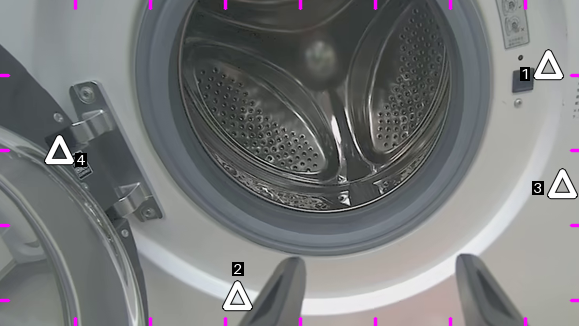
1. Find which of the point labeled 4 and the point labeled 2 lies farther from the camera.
the point labeled 2
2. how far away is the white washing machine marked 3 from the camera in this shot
331 millimeters
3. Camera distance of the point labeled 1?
303 millimeters
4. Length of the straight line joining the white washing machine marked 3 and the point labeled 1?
116 millimeters
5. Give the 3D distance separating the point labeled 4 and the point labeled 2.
215 millimeters
